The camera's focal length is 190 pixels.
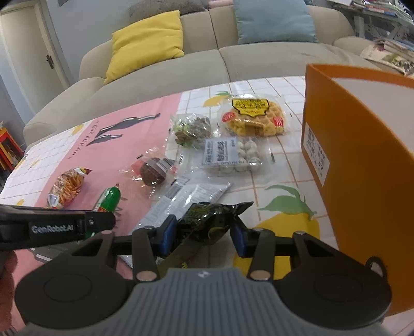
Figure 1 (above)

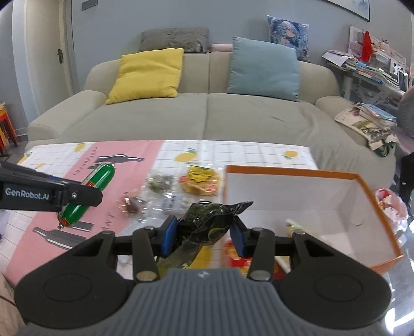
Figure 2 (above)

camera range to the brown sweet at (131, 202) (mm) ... 394
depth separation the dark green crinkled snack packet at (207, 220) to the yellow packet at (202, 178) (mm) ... 323
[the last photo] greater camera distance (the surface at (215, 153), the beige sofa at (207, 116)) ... beige sofa at (207, 116)
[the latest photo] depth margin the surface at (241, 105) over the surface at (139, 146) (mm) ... 280
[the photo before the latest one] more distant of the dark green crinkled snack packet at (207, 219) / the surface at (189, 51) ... surface at (189, 51)
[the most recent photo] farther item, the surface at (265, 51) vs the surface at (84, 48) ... surface at (84, 48)
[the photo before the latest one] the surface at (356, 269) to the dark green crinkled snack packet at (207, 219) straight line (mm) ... 94
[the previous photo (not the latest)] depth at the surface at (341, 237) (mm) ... 132
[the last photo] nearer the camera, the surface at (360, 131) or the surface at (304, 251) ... surface at (304, 251)
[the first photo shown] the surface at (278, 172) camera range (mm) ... 215
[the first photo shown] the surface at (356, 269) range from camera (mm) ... 48
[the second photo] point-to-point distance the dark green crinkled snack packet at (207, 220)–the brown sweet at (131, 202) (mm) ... 313
